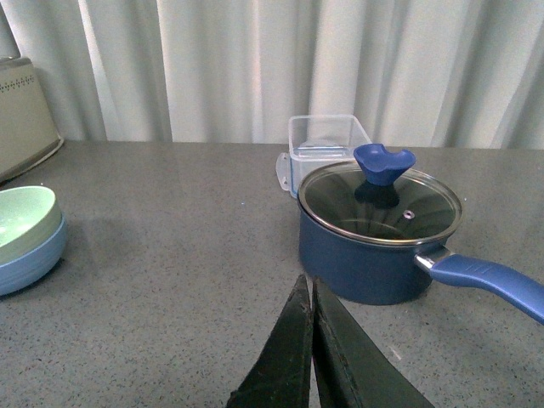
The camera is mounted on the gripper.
Relative to the camera, point (291, 267) sits at a depth of 0.400m.
In camera coordinates, point (468, 186) has a depth of 0.580m.
Relative to the camera, point (303, 179) sits at a depth of 0.390m.
Point (41, 98) lies at roughly 0.658m from the camera.
The distance between the lens and point (147, 33) is 0.667m.
In camera coordinates, point (189, 53) has a depth of 0.658m.
